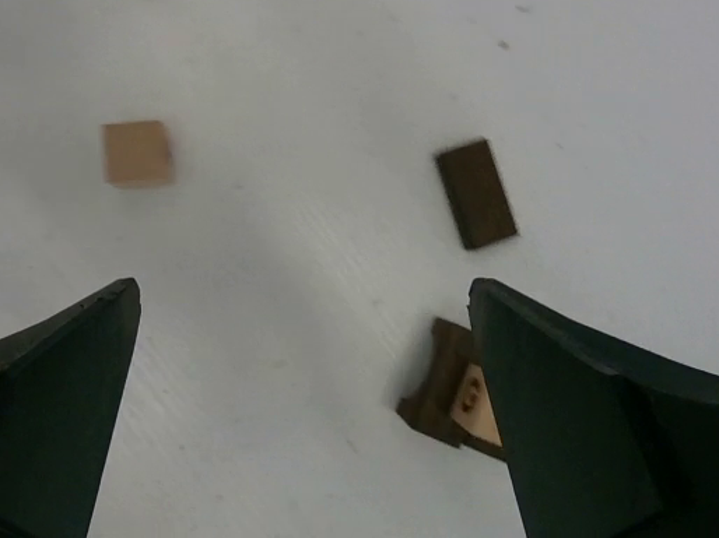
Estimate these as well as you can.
Operator: Suppose a gust pushed the dark brown block at (467, 171) leftward in the camera's view. Would that bring it nearer to the light tan cube at (136, 147) side to side?
Robot: yes
Operator: From this camera angle, which side of the dark brown block at (467, 171) should you search to find the light tan cube at (136, 147): left or right?
Robot: left
